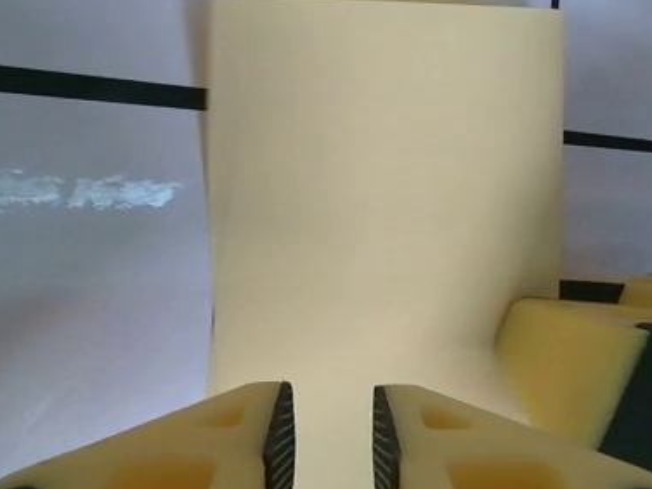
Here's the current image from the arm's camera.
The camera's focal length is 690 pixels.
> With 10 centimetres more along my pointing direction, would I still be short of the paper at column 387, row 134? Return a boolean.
false
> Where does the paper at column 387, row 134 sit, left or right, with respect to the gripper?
Right for the paper at column 387, row 134.
